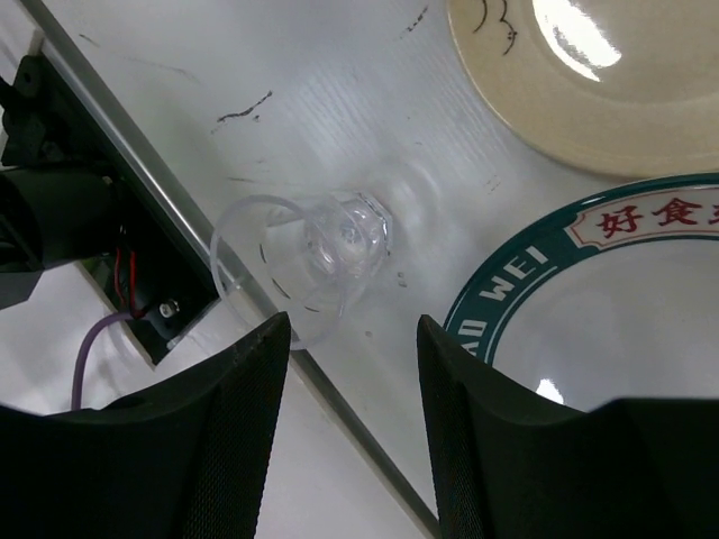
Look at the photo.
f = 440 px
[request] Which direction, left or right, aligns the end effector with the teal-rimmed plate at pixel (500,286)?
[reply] right
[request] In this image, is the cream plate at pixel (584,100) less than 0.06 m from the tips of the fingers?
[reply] no
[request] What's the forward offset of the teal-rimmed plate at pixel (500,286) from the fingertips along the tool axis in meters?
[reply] 0.03 m
